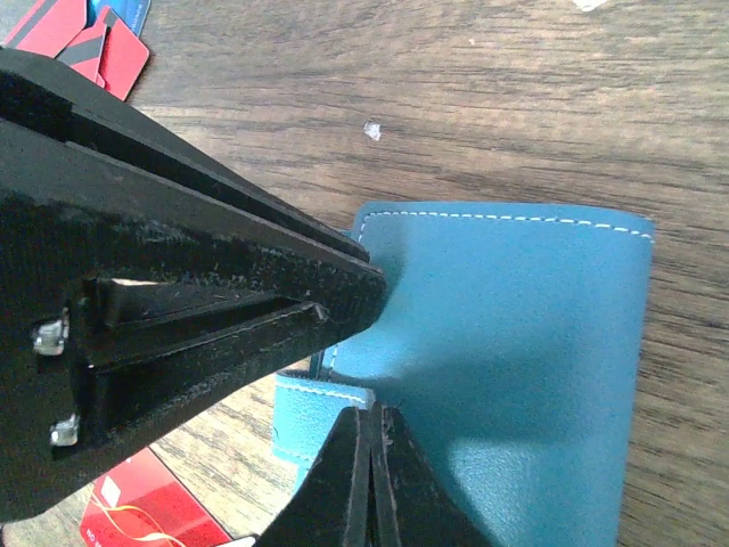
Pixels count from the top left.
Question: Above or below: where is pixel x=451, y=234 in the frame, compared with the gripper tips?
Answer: In the frame, pixel x=451, y=234 is above the gripper tips.

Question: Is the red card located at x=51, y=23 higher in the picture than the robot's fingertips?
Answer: Yes.

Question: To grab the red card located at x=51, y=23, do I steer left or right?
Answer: I'd say left.

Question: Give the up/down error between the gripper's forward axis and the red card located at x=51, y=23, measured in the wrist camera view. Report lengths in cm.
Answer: About 9.4 cm up.

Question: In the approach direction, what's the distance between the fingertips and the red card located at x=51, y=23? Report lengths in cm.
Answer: The red card located at x=51, y=23: 20.4 cm.

